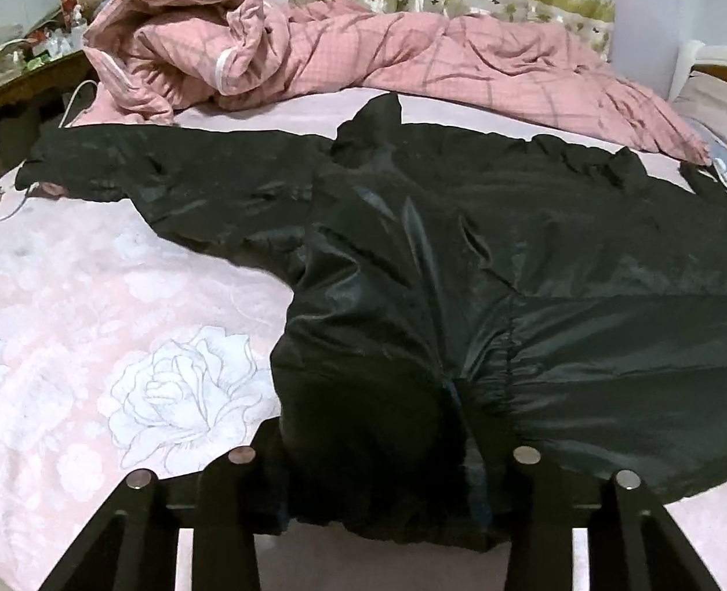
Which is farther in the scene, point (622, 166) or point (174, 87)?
point (174, 87)

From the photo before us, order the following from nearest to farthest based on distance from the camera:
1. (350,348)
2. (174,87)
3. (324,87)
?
(350,348) < (174,87) < (324,87)

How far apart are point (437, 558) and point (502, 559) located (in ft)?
0.078

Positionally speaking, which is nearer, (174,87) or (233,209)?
(233,209)

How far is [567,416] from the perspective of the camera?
11.9 cm

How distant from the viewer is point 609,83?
0.540m

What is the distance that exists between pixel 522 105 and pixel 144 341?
619 mm

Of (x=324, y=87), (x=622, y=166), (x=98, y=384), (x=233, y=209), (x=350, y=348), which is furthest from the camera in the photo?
(x=324, y=87)

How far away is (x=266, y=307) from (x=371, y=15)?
706mm

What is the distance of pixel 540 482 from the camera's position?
63mm

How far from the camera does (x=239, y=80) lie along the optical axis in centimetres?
38.6

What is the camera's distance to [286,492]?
0.074 m

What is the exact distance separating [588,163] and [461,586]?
0.395m

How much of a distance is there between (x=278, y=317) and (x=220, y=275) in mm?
50

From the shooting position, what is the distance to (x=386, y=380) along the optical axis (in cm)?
10.0

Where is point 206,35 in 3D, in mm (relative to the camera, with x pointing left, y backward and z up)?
(222, -360, 359)

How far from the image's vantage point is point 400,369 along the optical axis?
10.4cm

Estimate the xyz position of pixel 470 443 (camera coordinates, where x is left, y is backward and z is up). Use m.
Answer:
(-0.027, -0.083, -0.038)

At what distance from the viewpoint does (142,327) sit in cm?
15.8

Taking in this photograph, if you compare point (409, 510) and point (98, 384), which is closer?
point (409, 510)

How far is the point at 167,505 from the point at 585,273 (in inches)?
8.37

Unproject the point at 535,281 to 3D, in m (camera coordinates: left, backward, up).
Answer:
(-0.088, -0.168, 0.007)

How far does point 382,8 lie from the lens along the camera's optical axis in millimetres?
891
